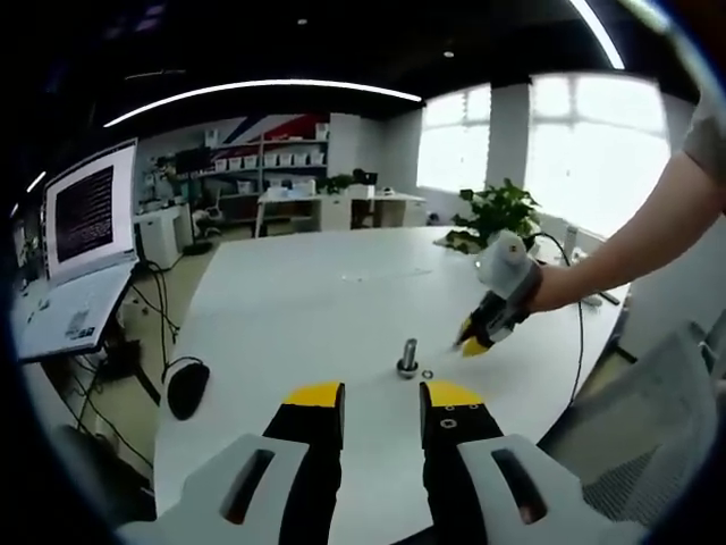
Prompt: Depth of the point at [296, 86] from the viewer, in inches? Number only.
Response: 145.2

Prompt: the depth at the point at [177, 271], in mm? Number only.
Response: 2377

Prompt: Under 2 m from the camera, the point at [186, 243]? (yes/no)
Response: No.

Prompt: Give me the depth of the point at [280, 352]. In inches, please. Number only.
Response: 15.4

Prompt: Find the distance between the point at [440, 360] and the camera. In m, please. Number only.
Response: 0.403

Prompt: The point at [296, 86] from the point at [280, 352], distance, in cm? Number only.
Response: 556.2

